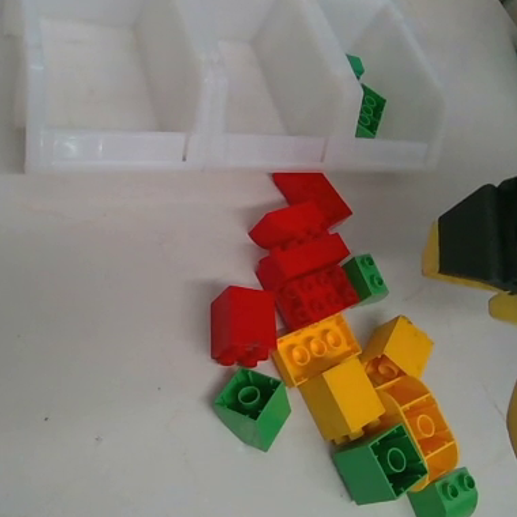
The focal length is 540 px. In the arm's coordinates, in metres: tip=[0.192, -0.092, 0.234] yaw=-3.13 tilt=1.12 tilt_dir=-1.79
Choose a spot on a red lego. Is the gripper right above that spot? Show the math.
Red lego: at (241, 312)
Where the gripper would land: (49, 516)
Error right in the image: about 0.089 m
Error up in the image: about 0.109 m
Image right, in the arm's axes = (cos(yaw), sin(yaw)) = (cos(-3.13), sin(-3.13)) = (-1.000, -0.012)
Image up, in the arm's axes = (-sin(yaw), cos(yaw)) = (0.012, -1.000)
Move = error right * image right + error up * image up = 0.089 * (-1.000, -0.012) + 0.109 * (0.012, -1.000) = (-0.088, -0.110) m
Target = tip + move = (0.192, -0.092) + (-0.088, -0.110) = (0.104, -0.202) m
Length of the move = sqrt((-0.088)^2 + (-0.110)^2) = 0.141 m
Lined up (within 0.02 m)? 0.141 >= 0.02, so no
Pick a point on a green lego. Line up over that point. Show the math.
Green lego: at (251, 406)
Where the gripper would land: (49, 516)
Error right in the image: about 0.100 m
Error up in the image: about 0.057 m
Image right, in the arm's axes = (cos(yaw), sin(yaw)) = (cos(-3.13), sin(-3.13)) = (-1.000, -0.012)
Image up, in the arm's axes = (-sin(yaw), cos(yaw)) = (0.012, -1.000)
Move = error right * image right + error up * image up = 0.100 * (-1.000, -0.012) + 0.057 * (0.012, -1.000) = (-0.099, -0.058) m
Target = tip + move = (0.192, -0.092) + (-0.099, -0.058) = (0.093, -0.150) m
Length of the move = sqrt((-0.099)^2 + (-0.058)^2) = 0.115 m
Already lined up (within 0.02 m)? 0.115 >= 0.02, so no
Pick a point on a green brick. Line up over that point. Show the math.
Green brick: at (362, 271)
Where the gripper would land: (49, 516)
Error right in the image: about 0.189 m
Error up in the image: about 0.160 m
Image right, in the arm's axes = (cos(yaw), sin(yaw)) = (cos(-3.13), sin(-3.13)) = (-1.000, -0.012)
Image up, in the arm's axes = (-sin(yaw), cos(yaw)) = (0.012, -1.000)
Move = error right * image right + error up * image up = 0.189 * (-1.000, -0.012) + 0.160 * (0.012, -1.000) = (-0.187, -0.162) m
Target = tip + move = (0.192, -0.092) + (-0.187, -0.162) = (0.005, -0.254) m
Length of the move = sqrt((-0.187)^2 + (-0.162)^2) = 0.247 m
Already lined up (within 0.02 m)? 0.247 >= 0.02, so no
